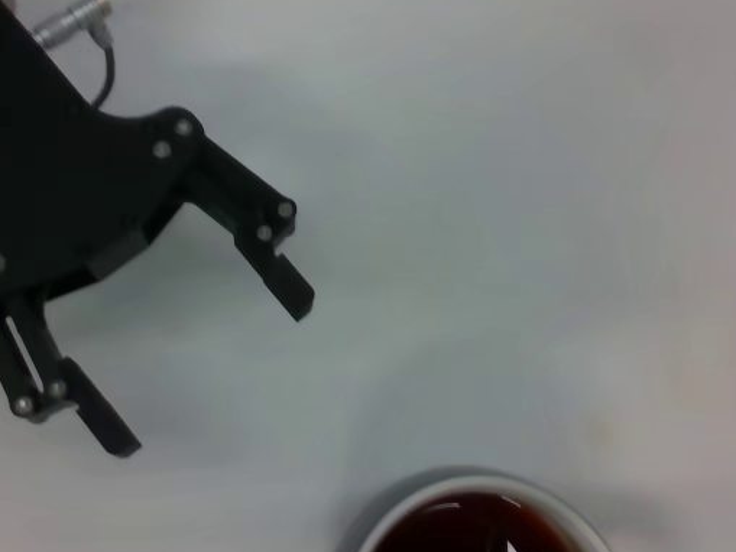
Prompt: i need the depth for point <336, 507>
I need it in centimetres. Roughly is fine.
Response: 33 cm

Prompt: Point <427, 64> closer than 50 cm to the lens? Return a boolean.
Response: True

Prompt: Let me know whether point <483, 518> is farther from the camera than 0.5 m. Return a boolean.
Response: False

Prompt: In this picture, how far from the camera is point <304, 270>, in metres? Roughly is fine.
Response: 0.36 m

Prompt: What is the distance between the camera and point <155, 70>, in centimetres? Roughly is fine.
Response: 39 cm

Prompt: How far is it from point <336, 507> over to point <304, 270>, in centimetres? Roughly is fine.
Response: 9 cm

